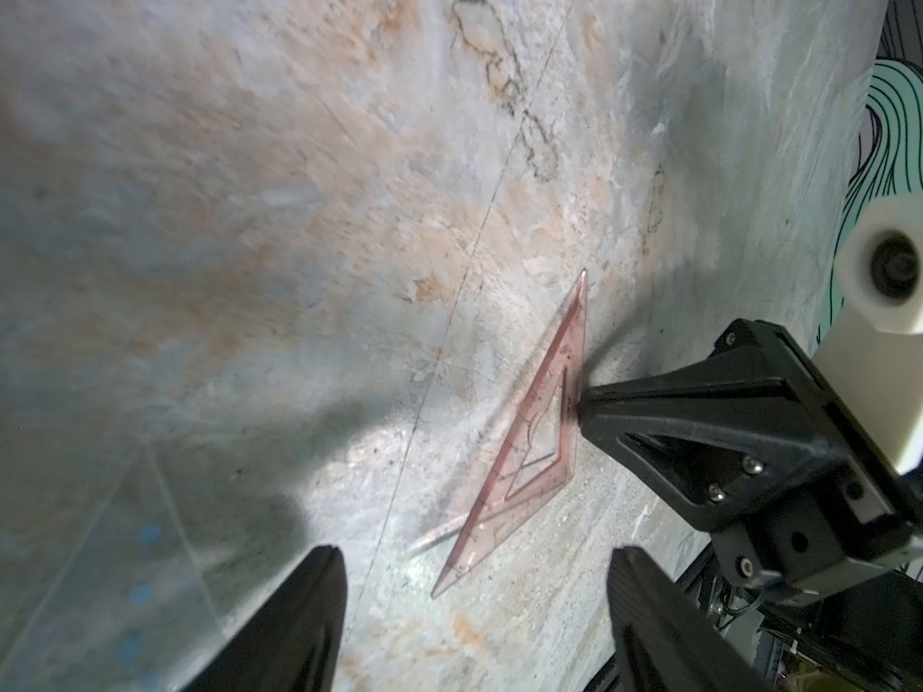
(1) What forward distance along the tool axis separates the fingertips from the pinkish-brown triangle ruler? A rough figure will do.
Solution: 5cm
